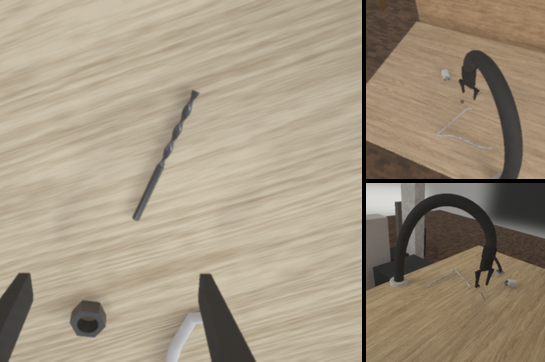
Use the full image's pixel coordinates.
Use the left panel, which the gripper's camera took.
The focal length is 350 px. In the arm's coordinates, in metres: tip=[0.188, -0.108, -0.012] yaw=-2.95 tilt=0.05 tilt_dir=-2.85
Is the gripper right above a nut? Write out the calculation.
Nut: pixel (88, 325)
Going straight down, the gripper lands at: (116, 249)
Error right in the picture ≈ -0.016 m
Error up in the picture ≈ -0.044 m
Picture right, in the arm's axes = (cos(yaw), sin(yaw)) = (cos(-2.95), sin(-2.95)) = (-0.982, -0.190)
Picture up, in the arm's axes = (-sin(yaw), cos(yaw)) = (0.190, -0.982)
Move = error right * picture right + error up * picture up = -0.016 * (-0.982, -0.190) + (-0.044) * (0.190, -0.982) = (0.007, 0.046) m
Goal = tip + move = (0.188, -0.108) + (0.007, 0.046) = (0.195, -0.062) m
Length of the move = sqrt(0.007^2 + 0.046^2) = 0.047 m
Lined up (within 0.02 m)? 0.047 >= 0.02, so no
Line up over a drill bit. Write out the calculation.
Drill bit: pixel (165, 156)
Going straight down, the gripper lands at: (116, 249)
Error right in the picture ≈ 0.023 m
Error up in the picture ≈ 0.049 m
Picture right, in the arm's axes = (cos(yaw), sin(yaw)) = (cos(-2.95), sin(-2.95)) = (-0.982, -0.190)
Picture up, in the arm's axes = (-sin(yaw), cos(yaw)) = (0.190, -0.982)
Move = error right * picture right + error up * picture up = 0.023 * (-0.982, -0.190) + 0.049 * (0.190, -0.982) = (-0.013, -0.052) m
Goal = tip + move = (0.188, -0.108) + (-0.013, -0.052) = (0.175, -0.160) m
Length of the move = sqrt((-0.013)^2 + (-0.052)^2) = 0.054 m
Already lined up (within 0.02 m)? 0.054 >= 0.02, so no
